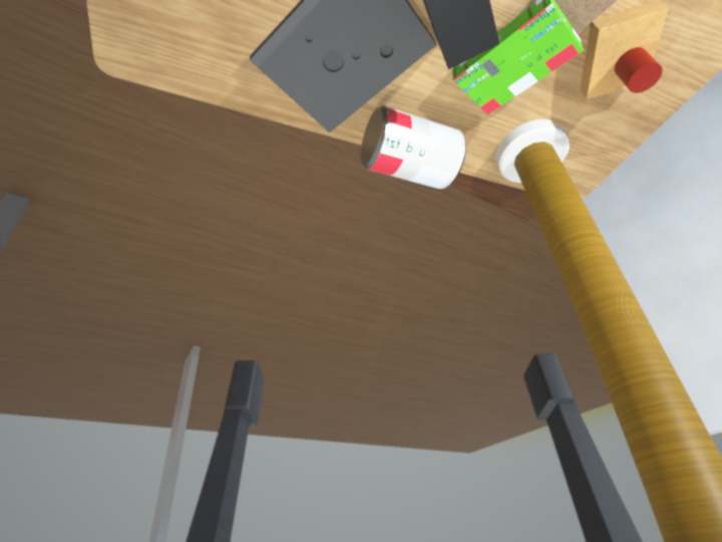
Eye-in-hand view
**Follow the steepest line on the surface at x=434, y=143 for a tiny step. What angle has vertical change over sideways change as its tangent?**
About 54°

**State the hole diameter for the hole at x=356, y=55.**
About 0.008 meters

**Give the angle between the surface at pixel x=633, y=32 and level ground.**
About 0°

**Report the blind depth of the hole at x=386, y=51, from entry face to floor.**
About 0.006 meters

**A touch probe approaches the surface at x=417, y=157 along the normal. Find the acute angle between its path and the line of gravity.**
About 22°

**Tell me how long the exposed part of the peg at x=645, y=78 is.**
About 0.034 meters

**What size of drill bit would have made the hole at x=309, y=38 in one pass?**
About 0.008 meters

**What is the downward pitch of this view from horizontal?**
About 36°

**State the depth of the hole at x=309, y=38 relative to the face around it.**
About 0.003 meters

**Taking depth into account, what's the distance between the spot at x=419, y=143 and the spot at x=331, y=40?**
About 0.140 meters

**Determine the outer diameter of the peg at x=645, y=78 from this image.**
About 0.033 meters

